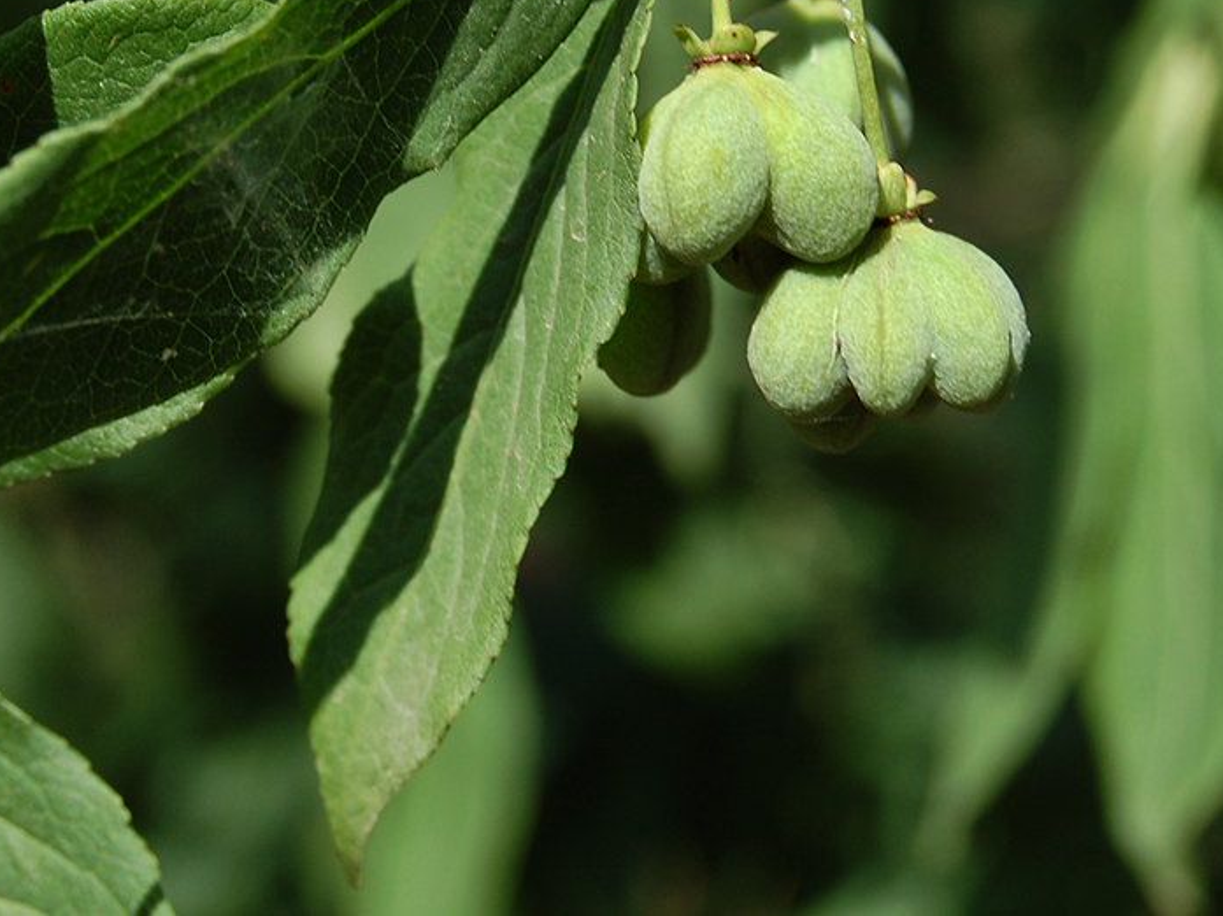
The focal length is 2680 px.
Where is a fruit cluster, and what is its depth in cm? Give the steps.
Pixel: (809, 239)
Endpoints: (693, 64), (918, 407)
Span in the image = √((918 − 693)² + (407 − 64)²) = 410 px
Real span ≈ 1.9 cm
Distance = focal length × real span ÷ span in the image = 2680 × 1.9 ÷ 410 = 12.4 cm
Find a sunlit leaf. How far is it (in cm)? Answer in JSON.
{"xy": [237, 165], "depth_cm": 11.3}
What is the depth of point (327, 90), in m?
0.11
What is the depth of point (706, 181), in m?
0.12
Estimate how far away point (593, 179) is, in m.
0.12
